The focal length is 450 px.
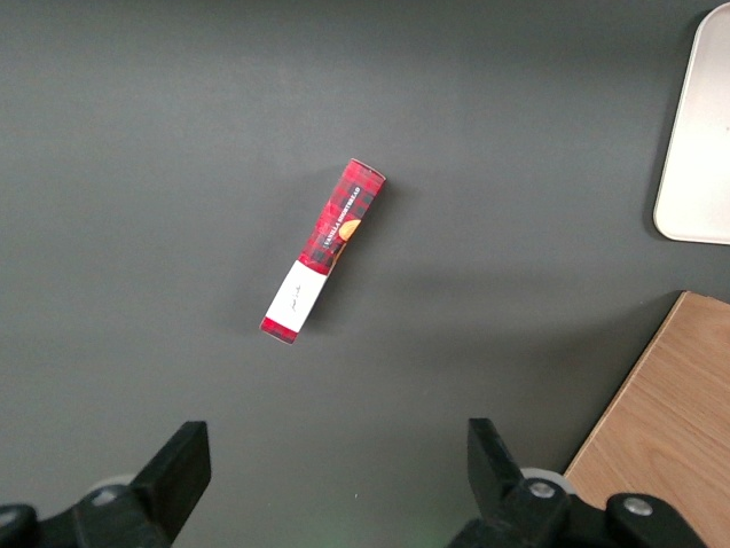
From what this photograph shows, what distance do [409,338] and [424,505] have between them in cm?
26.7

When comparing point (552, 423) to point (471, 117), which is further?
point (552, 423)

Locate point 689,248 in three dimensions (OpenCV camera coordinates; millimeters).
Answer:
(416, -33, 565)

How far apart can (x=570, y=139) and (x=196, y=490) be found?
54.5cm

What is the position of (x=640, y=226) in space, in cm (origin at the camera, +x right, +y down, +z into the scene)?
(34.7, -6.0, 55.7)

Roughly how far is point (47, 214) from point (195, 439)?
1.809 ft

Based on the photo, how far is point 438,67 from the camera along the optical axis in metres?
0.51

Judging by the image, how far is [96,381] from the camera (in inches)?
23.46

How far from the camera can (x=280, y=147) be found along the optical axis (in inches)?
20.80

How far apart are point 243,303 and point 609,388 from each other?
1.670 ft

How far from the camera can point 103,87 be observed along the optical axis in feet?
1.68

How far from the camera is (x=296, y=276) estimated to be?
0.49 m

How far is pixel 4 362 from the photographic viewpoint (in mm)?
529

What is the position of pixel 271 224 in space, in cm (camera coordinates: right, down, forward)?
(-11.6, -6.1, 54.9)

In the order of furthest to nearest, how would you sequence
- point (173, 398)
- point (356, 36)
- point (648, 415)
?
point (173, 398), point (648, 415), point (356, 36)

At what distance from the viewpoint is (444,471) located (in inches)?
25.13

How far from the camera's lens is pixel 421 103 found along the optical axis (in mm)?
518

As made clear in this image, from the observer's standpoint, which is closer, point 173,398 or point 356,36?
point 356,36

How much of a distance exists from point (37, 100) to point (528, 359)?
68.1 centimetres

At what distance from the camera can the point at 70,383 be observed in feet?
1.96

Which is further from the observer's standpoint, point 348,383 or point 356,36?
point 348,383

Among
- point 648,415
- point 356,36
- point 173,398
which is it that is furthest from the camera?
point 173,398

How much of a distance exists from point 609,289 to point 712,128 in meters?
0.22
